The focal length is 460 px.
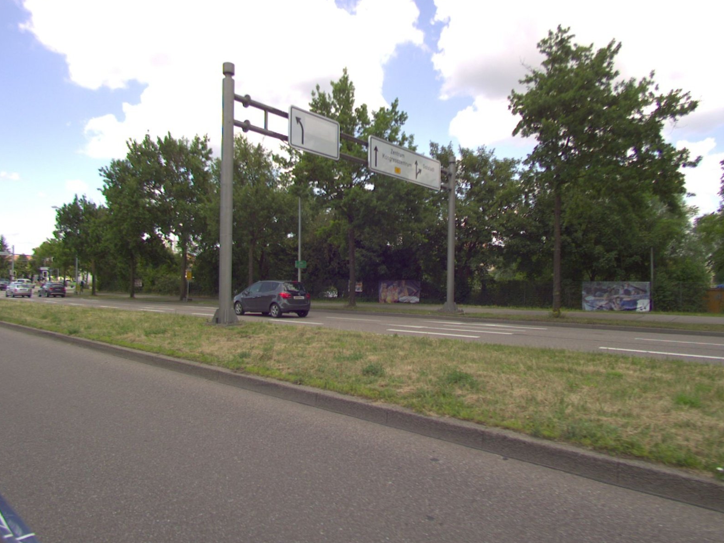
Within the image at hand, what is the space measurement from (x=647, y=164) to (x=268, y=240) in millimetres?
25430

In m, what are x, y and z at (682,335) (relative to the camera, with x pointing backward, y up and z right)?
(-14.03, -1.88, 9.64)

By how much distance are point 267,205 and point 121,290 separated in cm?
3723

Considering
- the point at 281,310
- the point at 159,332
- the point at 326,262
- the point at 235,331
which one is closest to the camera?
the point at 159,332

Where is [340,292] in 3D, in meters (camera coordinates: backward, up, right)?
(-36.28, -1.65, -1.70)

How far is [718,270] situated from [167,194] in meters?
35.7

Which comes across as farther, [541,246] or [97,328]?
[541,246]

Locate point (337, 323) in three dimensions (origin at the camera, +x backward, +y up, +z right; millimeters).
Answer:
(-17831, -1966, -959)

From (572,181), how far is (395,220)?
1126 cm

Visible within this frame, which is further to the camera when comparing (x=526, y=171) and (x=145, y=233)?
(x=145, y=233)

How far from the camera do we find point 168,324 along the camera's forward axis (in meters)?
13.2

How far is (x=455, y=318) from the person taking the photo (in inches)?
778

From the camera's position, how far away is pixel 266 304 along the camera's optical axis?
1948cm

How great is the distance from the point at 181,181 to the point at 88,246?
1811 cm

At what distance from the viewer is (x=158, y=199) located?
36685mm

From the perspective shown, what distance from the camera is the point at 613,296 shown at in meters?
26.7

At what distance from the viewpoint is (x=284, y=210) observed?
2961 cm

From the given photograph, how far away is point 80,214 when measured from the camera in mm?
49268

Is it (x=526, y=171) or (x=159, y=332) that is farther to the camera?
(x=526, y=171)

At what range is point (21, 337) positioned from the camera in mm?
12218

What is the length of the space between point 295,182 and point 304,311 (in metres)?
11.0

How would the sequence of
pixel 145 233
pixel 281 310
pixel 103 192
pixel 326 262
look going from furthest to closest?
pixel 145 233 → pixel 103 192 → pixel 326 262 → pixel 281 310

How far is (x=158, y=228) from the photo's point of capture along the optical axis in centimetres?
3745
